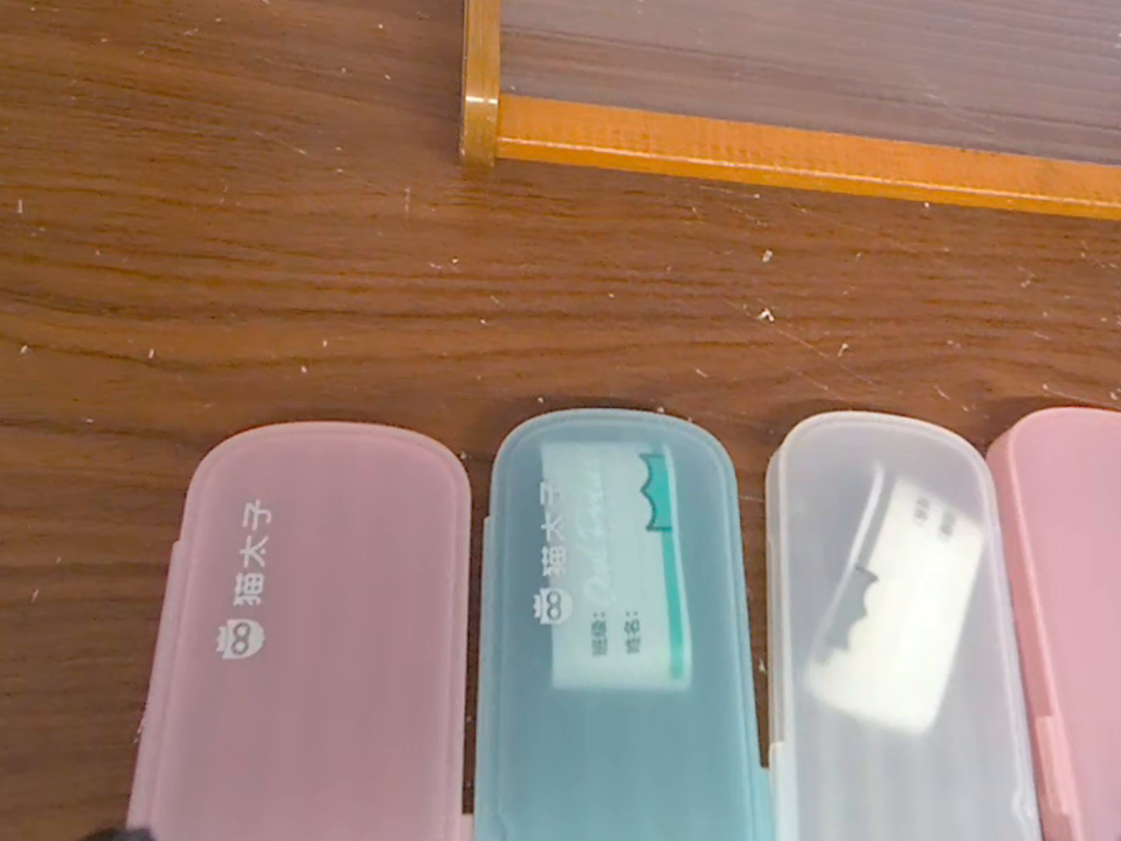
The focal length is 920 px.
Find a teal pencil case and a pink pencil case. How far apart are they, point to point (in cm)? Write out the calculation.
Teal pencil case: pixel (623, 822), depth ≈ 23.5 cm
Pink pencil case: pixel (303, 714), depth ≈ 22.7 cm
Difference across the image ≈ 8.3 cm
Depth difference = 23.5 - 22.7 = 0.8 cm
Straight-line distance = √(difference across the image² + depth difference²) = √(8.3² + 0.8²) = 8.3 cm
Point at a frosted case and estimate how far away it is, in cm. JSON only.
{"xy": [905, 793], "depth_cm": 25.8}
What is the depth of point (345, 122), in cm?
32.4
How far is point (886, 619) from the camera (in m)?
0.28
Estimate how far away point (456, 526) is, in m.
0.26
